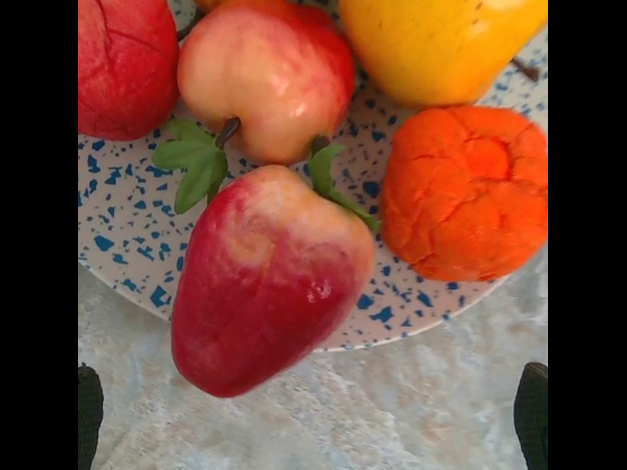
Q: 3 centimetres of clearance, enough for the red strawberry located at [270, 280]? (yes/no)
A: No
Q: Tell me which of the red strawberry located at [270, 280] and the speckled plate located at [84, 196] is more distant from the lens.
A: The speckled plate
